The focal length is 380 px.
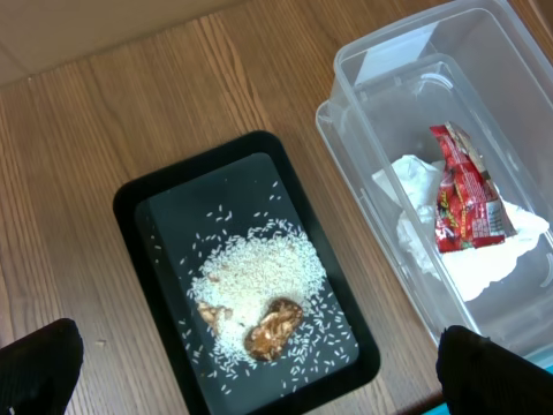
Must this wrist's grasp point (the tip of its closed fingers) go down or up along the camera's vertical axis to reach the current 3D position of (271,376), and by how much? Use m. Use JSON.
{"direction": "down", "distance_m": 0.139}

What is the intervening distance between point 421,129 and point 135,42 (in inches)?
14.23

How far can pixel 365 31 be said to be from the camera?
1.552 feet

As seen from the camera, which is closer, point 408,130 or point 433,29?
point 433,29

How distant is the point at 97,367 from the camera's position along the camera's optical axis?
374mm

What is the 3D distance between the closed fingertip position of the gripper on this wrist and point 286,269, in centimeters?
31.1

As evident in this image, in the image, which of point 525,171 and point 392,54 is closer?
point 392,54

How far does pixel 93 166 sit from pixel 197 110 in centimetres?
13.5

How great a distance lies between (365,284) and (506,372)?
34.3 cm

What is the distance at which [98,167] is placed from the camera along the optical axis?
0.417m

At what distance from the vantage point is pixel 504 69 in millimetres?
399

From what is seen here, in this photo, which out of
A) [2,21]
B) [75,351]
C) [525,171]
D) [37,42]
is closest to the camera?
[75,351]

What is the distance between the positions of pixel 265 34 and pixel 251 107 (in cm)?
10.1

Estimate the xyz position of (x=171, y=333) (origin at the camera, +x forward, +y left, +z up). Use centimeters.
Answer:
(38.2, 10.9, -13.1)

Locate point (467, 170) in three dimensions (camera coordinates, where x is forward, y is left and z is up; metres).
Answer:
(0.375, -0.188, 0.037)

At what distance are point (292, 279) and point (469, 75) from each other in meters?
0.318

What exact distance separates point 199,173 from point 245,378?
0.733 ft

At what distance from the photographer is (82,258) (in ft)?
1.296

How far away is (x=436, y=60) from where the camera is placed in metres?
0.452

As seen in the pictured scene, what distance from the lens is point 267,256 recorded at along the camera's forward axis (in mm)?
405

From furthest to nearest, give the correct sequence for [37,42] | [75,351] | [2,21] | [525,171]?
[525,171], [37,42], [2,21], [75,351]

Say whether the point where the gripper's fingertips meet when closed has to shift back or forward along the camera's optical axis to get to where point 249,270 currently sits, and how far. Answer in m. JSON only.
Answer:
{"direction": "forward", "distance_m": 0.306}

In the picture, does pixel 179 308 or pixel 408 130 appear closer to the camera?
pixel 179 308

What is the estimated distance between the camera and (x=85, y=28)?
1.323ft

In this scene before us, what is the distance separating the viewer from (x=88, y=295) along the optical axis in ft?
1.273

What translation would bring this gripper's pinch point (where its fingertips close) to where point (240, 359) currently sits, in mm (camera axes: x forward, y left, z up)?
(287, 33, -121)

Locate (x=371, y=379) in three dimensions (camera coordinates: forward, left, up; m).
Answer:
(0.384, -0.097, -0.176)
